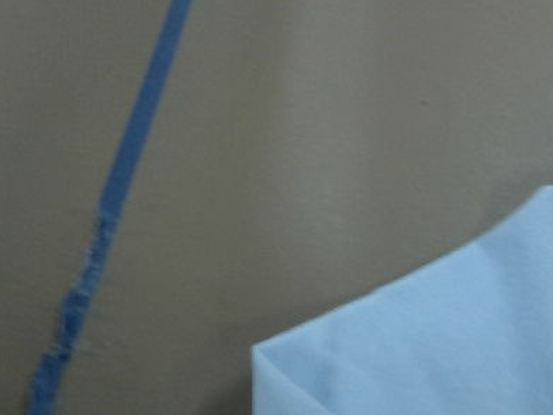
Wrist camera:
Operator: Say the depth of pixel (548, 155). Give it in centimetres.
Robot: 28.9 centimetres
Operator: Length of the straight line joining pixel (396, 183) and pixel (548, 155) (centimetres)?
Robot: 7.2 centimetres
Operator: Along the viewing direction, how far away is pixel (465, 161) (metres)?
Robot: 0.283 metres
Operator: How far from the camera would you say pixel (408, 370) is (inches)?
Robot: 9.0 inches
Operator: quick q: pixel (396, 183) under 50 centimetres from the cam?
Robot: yes
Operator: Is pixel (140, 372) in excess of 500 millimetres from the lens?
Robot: no
